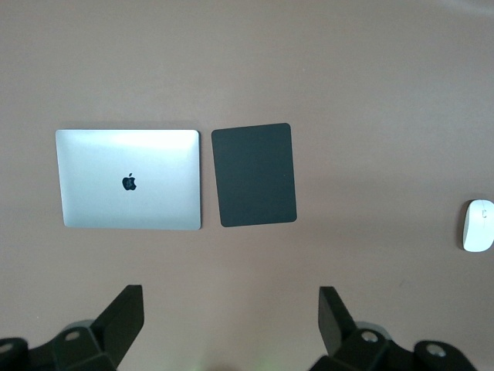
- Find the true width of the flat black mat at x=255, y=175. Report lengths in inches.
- I'd put it at 6.4 in.
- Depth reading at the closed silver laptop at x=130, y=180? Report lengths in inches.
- About 25.0 in.
